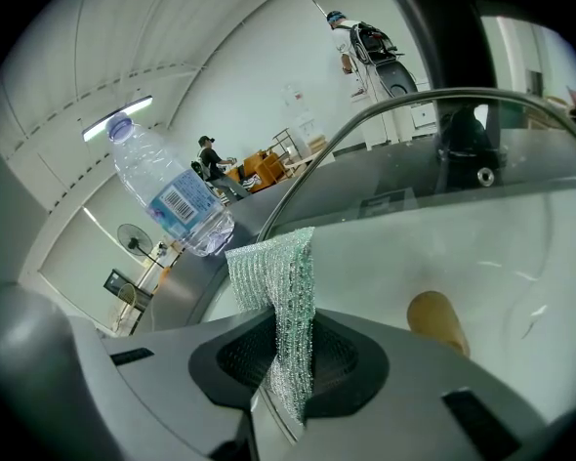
Out of the bottle located at (170, 192) and the point at (379, 217), which one is the farther away? -> bottle located at (170, 192)
Out of the point at (187, 276) and the point at (378, 175), which one is the farther away? -> point at (187, 276)
Out of the point at (366, 208) and the point at (333, 254), which one is the farther away? -> point at (333, 254)
Out of the point at (308, 315) and the point at (267, 104), which one is the farther away? -> point at (267, 104)
